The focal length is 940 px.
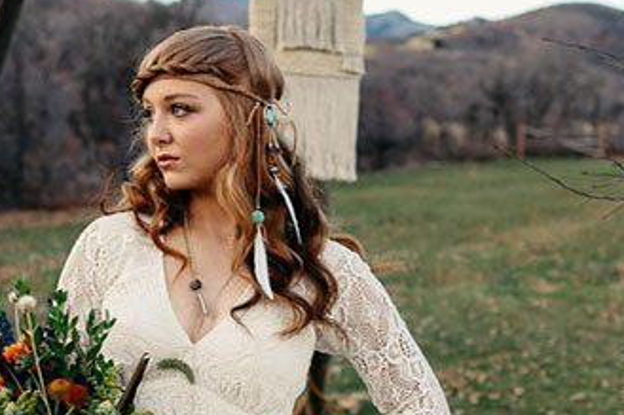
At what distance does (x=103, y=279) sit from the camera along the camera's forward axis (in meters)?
2.32

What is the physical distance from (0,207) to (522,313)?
14.3 metres

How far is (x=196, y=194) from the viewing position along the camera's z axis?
7.81 ft

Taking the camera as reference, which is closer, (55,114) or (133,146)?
(133,146)

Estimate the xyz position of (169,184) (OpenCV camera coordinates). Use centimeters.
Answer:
(-35, -5, 227)

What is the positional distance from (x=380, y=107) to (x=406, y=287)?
59.0ft

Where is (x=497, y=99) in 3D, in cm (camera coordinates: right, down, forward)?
(611, -351, 3193)

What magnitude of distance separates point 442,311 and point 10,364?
383 inches

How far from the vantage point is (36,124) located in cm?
2215

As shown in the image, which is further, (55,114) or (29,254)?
(55,114)

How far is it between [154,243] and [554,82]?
3233cm

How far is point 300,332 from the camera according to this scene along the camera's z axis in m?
2.22

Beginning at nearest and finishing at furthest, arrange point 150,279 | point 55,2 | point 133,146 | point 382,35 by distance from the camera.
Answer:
point 150,279
point 133,146
point 55,2
point 382,35

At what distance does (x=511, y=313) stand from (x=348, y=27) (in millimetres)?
5763

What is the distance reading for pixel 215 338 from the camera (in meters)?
2.11

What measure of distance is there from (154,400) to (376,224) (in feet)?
51.4

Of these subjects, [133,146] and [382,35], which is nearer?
[133,146]

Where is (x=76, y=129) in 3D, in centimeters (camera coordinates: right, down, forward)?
(-583, -190, 2325)

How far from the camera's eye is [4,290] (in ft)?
38.9

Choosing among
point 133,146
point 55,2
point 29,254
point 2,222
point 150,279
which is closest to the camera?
point 150,279

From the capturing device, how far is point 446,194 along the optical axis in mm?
21887

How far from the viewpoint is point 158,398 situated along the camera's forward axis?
2.09 meters

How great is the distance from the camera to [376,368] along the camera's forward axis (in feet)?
7.75
